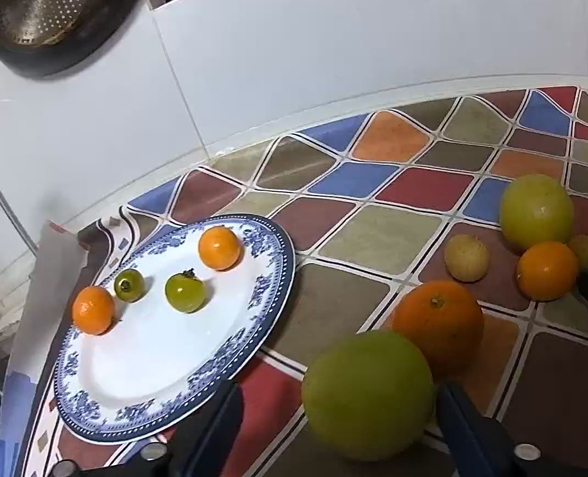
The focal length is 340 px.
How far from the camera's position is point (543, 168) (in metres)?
0.25

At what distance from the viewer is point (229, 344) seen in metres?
0.18

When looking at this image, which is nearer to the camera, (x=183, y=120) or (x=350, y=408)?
(x=350, y=408)

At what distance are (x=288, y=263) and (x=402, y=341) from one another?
11.6 cm

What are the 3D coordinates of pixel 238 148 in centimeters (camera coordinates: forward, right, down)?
(38.0, -6.5, -10.6)

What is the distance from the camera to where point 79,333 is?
24.7cm

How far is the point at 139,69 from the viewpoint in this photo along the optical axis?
0.33 meters

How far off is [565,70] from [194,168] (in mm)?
547

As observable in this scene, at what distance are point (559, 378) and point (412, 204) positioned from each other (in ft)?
0.57

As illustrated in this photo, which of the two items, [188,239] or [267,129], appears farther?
[267,129]

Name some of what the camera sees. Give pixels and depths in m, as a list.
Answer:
- blue-rimmed white plate (151,365): 0.195 m
- big green fruit (368,395): 0.094 m

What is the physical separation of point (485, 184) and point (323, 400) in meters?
0.24

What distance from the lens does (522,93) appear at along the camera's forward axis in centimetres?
33.8

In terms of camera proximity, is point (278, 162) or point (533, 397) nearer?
point (533, 397)

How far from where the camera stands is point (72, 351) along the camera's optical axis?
0.23 m

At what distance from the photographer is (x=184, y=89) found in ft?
1.14

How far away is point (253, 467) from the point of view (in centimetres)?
12.3

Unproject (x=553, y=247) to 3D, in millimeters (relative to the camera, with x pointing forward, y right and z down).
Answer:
(135, 130, -1)
